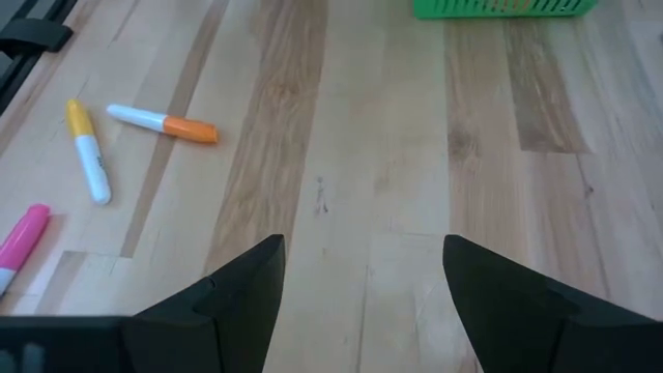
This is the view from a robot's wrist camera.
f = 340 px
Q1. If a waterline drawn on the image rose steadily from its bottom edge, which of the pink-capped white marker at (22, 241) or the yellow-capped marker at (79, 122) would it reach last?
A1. The yellow-capped marker.

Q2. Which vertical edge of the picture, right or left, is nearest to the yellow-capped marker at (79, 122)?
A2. Left.

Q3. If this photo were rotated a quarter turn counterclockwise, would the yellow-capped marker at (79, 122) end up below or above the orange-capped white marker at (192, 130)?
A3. Below.

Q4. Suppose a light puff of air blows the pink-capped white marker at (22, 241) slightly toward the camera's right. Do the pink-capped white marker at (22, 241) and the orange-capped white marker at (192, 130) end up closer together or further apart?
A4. Closer together.

